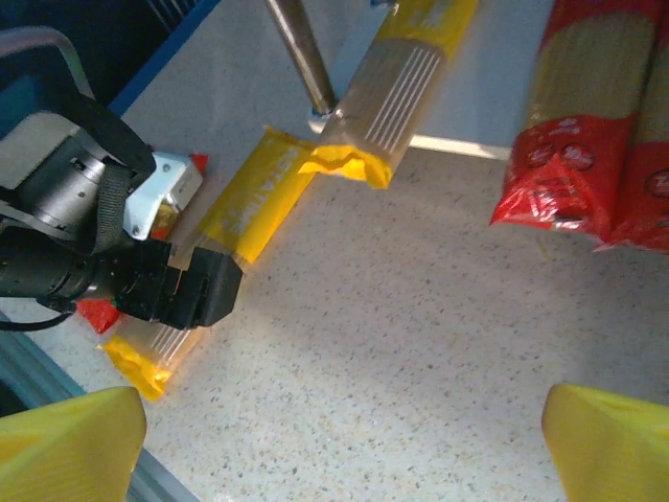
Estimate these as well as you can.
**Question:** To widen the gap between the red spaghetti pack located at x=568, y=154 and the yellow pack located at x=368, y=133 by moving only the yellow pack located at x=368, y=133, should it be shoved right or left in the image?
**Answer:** Left

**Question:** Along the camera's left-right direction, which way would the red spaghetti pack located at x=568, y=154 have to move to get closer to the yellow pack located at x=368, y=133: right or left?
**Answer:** Left

